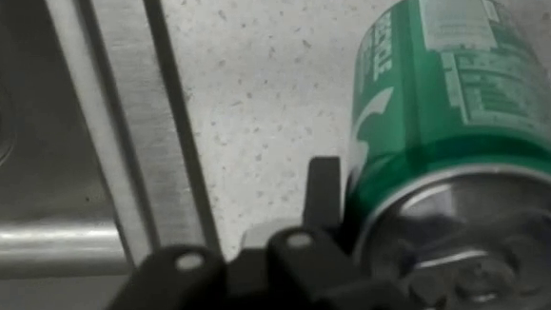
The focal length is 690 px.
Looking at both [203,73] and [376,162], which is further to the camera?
[203,73]

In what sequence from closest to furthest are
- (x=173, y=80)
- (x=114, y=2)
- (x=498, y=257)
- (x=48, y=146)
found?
(x=498, y=257) < (x=114, y=2) < (x=173, y=80) < (x=48, y=146)

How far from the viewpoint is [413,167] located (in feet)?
0.444

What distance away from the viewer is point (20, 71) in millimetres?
477

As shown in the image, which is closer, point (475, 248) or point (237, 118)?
point (475, 248)

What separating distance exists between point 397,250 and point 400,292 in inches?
1.72

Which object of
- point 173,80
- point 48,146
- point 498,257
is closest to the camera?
point 498,257

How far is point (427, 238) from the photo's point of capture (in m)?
0.138

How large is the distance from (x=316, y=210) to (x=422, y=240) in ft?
0.072

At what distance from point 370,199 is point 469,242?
0.85 inches

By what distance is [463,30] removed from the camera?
0.567ft

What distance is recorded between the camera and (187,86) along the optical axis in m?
0.311

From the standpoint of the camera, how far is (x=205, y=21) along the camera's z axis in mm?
294

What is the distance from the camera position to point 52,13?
30.8 centimetres

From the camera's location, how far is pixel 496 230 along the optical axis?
0.135 m

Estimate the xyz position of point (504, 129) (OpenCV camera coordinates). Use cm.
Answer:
(4.6, -0.5, 13.6)

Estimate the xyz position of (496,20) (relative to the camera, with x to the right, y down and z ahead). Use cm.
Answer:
(5.9, -3.6, 18.0)

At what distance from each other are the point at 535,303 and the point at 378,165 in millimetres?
43

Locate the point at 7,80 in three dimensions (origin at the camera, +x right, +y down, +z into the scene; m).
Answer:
(-0.180, -0.051, 0.483)

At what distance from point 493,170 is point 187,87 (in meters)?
0.202

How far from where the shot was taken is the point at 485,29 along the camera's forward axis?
17.4 cm

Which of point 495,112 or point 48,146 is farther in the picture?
point 48,146
